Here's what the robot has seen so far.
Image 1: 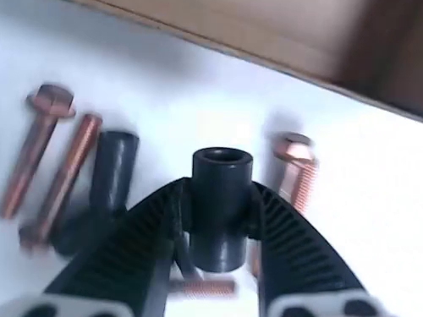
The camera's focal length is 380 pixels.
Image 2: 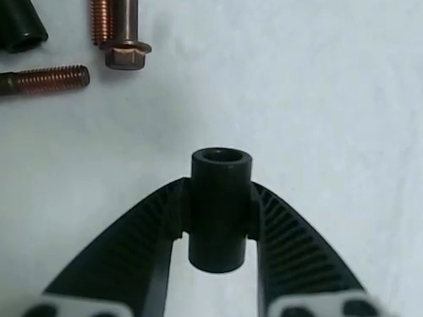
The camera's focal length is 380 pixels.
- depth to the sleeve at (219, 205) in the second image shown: 12.3 cm.
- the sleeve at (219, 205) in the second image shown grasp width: 2.0 cm.
